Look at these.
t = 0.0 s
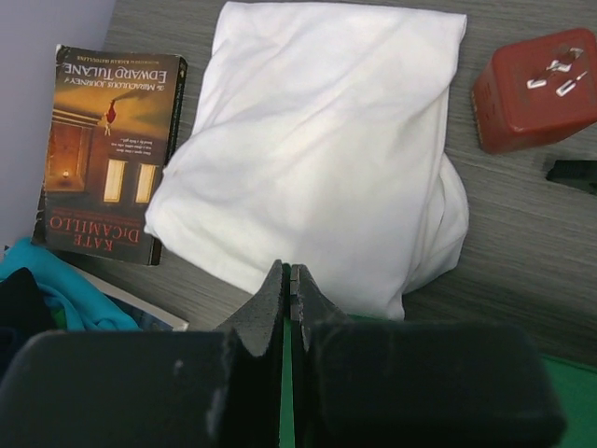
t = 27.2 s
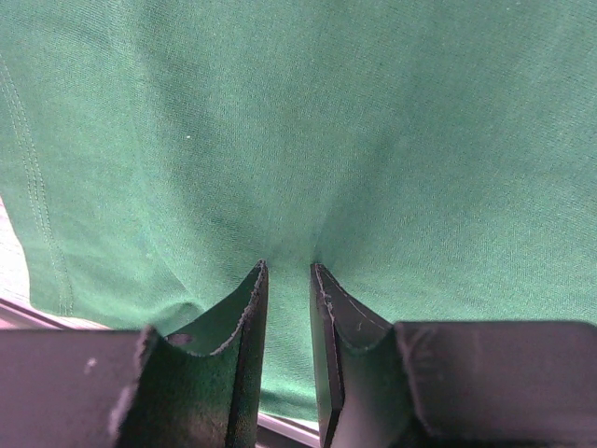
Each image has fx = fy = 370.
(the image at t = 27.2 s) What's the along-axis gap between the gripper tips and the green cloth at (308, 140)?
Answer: approx. 0.021 meters
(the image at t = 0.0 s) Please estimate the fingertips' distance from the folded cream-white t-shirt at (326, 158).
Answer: approx. 0.150 meters
